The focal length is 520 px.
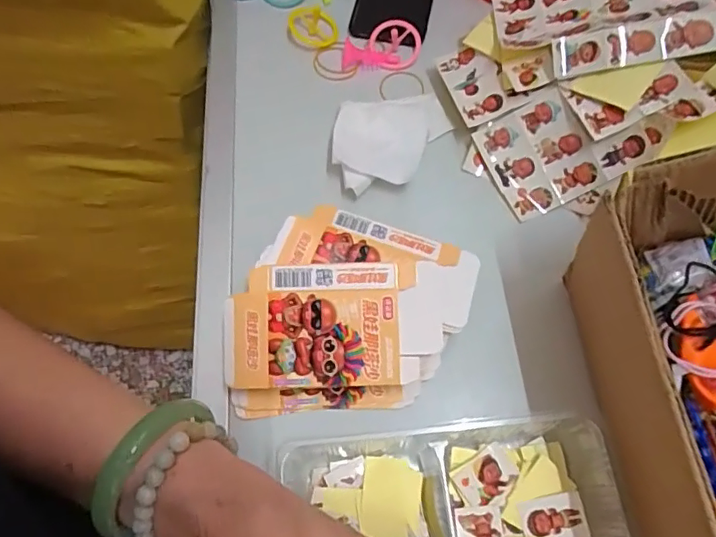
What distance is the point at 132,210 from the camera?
72.3cm

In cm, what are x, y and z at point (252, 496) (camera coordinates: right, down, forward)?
(-4.7, 10.1, 23.2)

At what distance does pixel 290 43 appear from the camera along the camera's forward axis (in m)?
0.522

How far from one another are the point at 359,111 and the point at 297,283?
7.36 inches

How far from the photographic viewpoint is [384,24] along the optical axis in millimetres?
508

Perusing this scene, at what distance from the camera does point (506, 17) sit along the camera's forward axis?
0.470 m

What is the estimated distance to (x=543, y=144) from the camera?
0.446 metres

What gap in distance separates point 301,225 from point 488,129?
19.2 centimetres

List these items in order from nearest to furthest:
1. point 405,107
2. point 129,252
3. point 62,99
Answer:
point 405,107, point 62,99, point 129,252

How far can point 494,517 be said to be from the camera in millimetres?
337

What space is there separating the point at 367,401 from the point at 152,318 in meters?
0.678

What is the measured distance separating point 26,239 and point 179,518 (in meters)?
0.709

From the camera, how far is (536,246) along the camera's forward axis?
43.7 centimetres

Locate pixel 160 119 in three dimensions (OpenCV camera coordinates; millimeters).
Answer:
(-225, -169, 594)

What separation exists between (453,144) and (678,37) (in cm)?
18.6

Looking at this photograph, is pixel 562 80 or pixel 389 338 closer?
pixel 389 338

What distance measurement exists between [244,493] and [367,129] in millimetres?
318

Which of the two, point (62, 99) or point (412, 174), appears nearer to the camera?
point (412, 174)

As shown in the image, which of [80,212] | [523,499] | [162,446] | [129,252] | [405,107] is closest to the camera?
[162,446]

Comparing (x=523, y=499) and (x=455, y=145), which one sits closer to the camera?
(x=523, y=499)

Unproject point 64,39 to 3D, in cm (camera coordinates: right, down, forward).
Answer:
(-28.2, -22.0, 50.3)

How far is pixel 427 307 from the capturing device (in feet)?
1.189

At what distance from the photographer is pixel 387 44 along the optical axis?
0.517 meters
